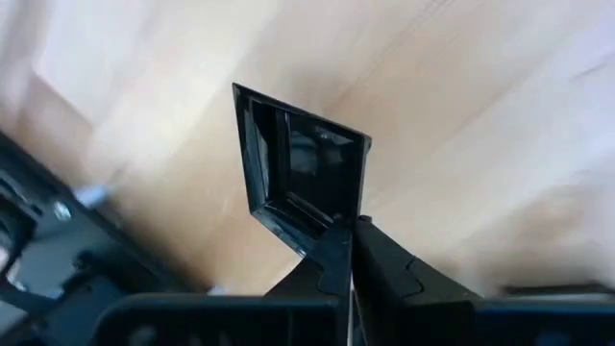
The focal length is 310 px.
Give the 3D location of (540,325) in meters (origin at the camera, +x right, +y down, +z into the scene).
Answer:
(0.026, 0.017, 0.034)

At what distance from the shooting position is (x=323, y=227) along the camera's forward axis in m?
0.123

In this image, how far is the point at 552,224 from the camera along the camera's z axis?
5.75 inches

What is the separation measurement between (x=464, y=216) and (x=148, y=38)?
18.1cm

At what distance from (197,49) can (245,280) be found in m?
0.140

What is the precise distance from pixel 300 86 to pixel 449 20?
0.223 feet

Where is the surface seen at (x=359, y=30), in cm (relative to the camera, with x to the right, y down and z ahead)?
(2.1, -6.2, 13.2)

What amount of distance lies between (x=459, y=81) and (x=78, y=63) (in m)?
0.195

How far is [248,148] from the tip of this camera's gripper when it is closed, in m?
0.049

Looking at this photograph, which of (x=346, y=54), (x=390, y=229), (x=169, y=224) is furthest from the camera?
(x=169, y=224)

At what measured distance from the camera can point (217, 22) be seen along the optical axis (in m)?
0.144

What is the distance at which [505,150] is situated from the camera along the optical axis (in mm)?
138

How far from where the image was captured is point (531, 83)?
126 millimetres

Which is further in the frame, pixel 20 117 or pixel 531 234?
pixel 20 117

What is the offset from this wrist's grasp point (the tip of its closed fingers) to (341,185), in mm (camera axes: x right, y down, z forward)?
(1, -16, 4)

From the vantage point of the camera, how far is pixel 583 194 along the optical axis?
13.8cm

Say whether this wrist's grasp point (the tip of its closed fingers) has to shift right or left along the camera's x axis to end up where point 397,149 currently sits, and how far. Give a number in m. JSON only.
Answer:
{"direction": "right", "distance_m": 0.032}

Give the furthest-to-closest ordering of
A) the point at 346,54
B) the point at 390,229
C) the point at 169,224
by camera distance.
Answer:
the point at 169,224
the point at 390,229
the point at 346,54

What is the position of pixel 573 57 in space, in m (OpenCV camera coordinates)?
(0.103, -0.046, 0.120)

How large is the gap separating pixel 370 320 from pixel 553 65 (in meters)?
0.125

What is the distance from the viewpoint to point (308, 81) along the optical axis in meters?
0.145

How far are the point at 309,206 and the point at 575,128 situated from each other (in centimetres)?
11.6

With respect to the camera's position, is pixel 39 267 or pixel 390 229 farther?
pixel 39 267

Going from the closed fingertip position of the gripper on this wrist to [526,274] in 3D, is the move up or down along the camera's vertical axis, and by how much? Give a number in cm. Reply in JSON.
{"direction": "down", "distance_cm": 3.1}

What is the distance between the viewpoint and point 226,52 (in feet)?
0.487

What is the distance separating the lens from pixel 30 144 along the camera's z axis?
0.648ft
